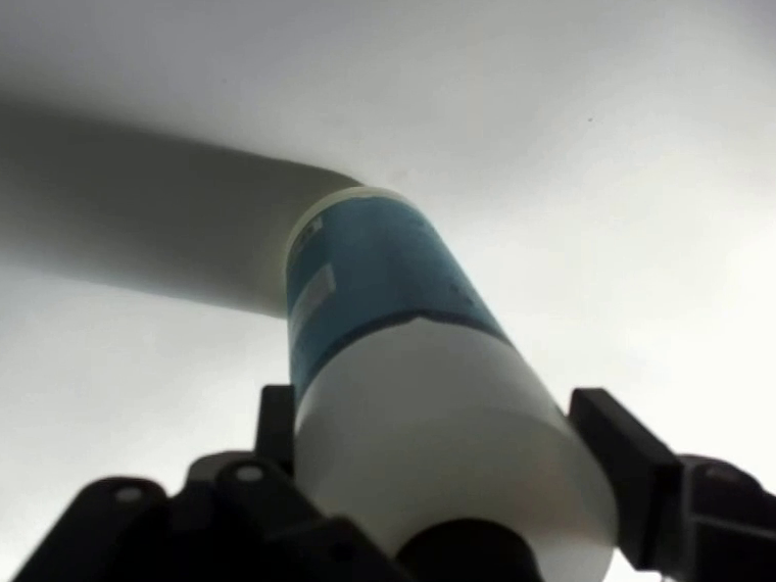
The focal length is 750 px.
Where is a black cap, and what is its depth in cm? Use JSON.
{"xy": [470, 554], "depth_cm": 12.5}
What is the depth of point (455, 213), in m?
0.294
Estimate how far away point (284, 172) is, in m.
0.284
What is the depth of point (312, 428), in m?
0.145
